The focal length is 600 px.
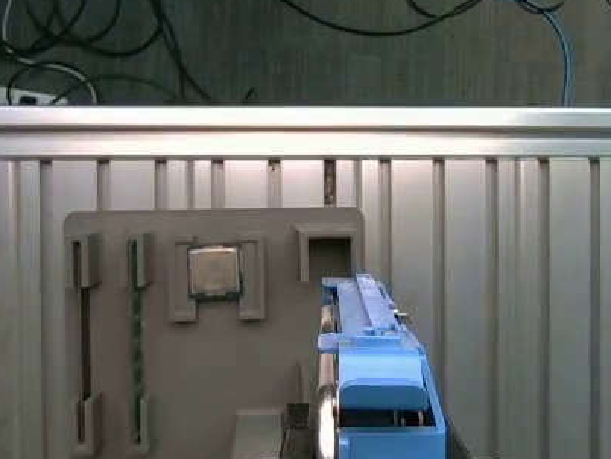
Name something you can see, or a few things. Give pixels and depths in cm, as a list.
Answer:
- disk [327,427]: 12.5 cm
- grey holder plate [107,441]: 42.1 cm
- memory stick [137,350]: 41.8 cm
- processor chip [213,269]: 41.2 cm

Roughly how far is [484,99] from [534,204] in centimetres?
92.7

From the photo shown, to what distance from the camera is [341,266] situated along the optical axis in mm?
422

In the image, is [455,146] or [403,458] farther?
[455,146]

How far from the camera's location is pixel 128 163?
0.427 meters

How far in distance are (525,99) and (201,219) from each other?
3.553ft

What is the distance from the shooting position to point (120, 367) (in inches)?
16.57

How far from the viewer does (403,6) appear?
1279 millimetres

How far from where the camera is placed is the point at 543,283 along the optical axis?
44.4 centimetres

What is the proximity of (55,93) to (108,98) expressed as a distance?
109mm

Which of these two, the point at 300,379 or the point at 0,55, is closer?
the point at 300,379

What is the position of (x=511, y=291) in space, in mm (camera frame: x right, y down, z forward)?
(153, 46, 442)

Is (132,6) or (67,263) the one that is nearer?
(67,263)

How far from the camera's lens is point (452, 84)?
1293 millimetres

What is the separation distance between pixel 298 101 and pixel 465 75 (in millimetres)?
373

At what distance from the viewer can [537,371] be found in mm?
445

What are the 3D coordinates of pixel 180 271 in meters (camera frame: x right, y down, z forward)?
(-0.085, 0.028, 0.414)

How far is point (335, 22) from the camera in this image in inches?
50.09
